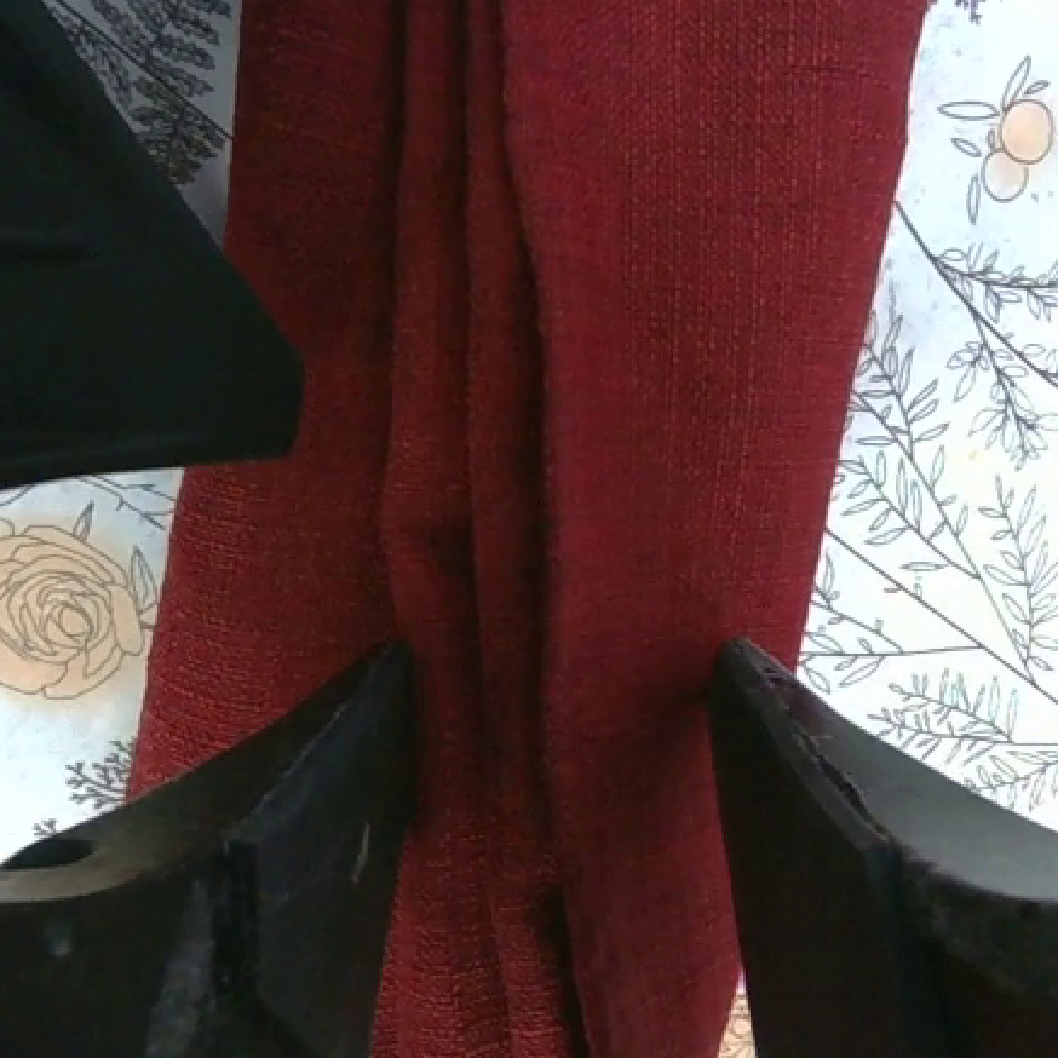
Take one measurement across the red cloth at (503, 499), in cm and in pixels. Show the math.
True size: about 8.1 cm
Endpoints: (259, 464), (817, 544)
Apparent size = sqrt((817 - 259)^2 + (544 - 464)^2) = 564 px
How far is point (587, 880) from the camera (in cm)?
14.0
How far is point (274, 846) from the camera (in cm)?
8.0
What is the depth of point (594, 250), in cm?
13.4
